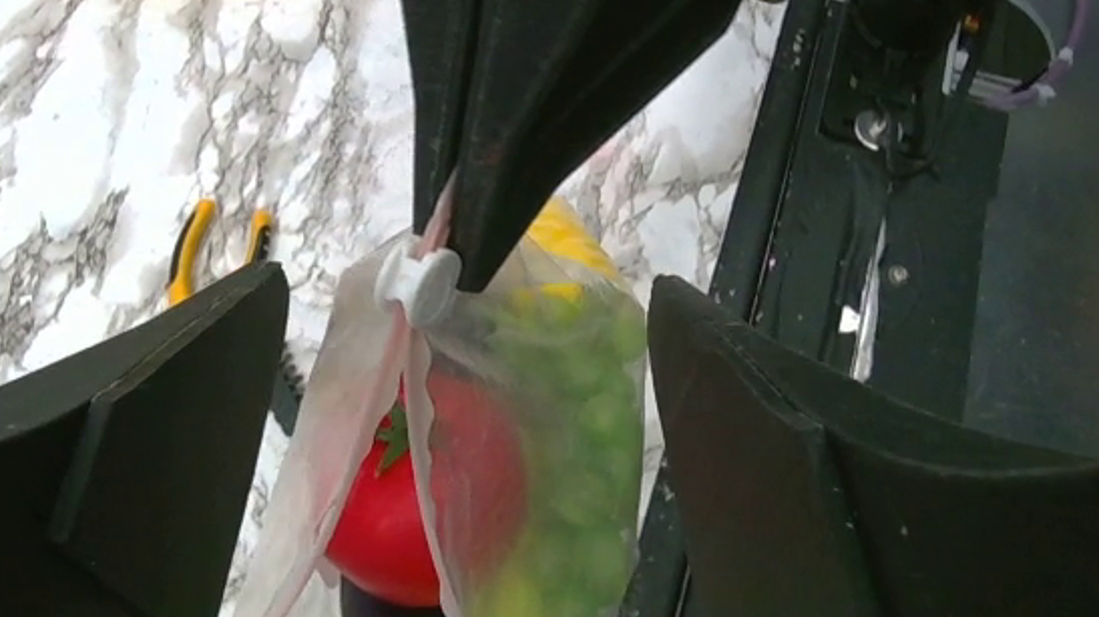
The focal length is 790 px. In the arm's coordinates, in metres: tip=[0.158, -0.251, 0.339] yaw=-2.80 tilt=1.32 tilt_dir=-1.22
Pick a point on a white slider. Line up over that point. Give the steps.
White slider: at (422, 286)
Spot straight below the gripper: (460, 298)
Gap right in the image ≈ -0.006 m
Gap up in the image ≈ 0.000 m
Image right, in the arm's axes = (cos(yaw), sin(yaw)) = (cos(-2.80), sin(-2.80)) = (-0.942, -0.335)
Image up, in the arm's axes = (-sin(yaw), cos(yaw)) = (0.335, -0.942)
Move = gap right · image right + gap up · image up = -0.006 · (-0.942, -0.335) + 0.000 · (0.335, -0.942) = (0.006, 0.002) m
New position = tip + move = (0.158, -0.251) + (0.006, 0.002) = (0.164, -0.249) m
Length of the move = √(0.006² + 0.002²) = 0.006 m
Lined up to begin with (within 0.02 m)? 0.006 < 0.02, so yes
